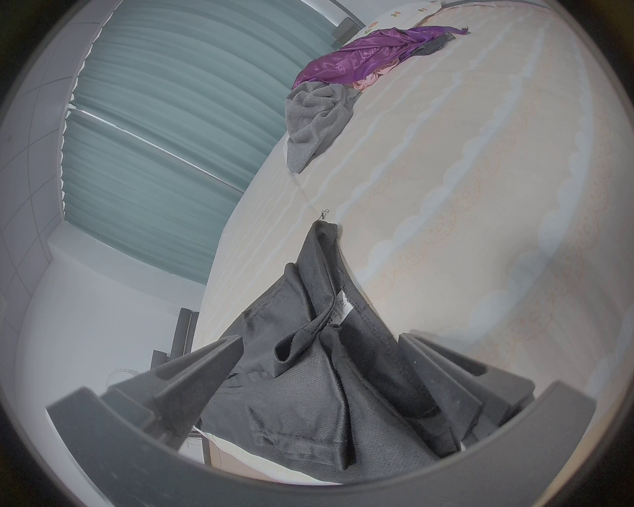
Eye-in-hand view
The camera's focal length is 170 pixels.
From this vantage point, how far off is pixel (193,190)? 1410 mm
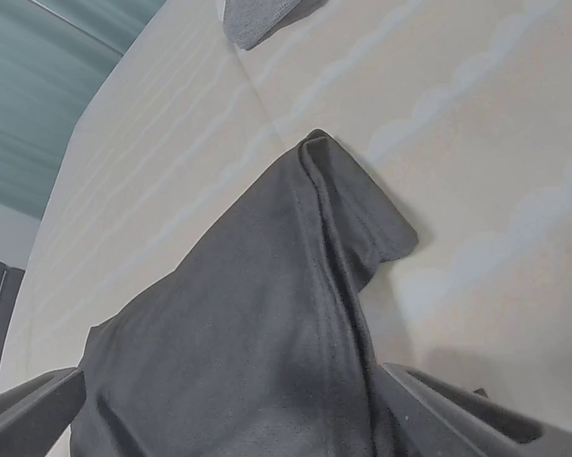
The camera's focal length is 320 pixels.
From this vantage point, how far off is pixel (47,71)? 1273 mm
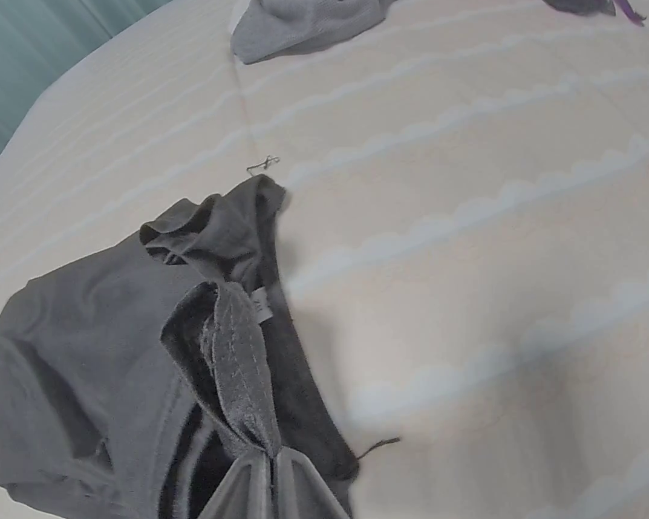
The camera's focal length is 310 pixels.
From this vantage point, how far off is pixel (303,291)? 174 mm
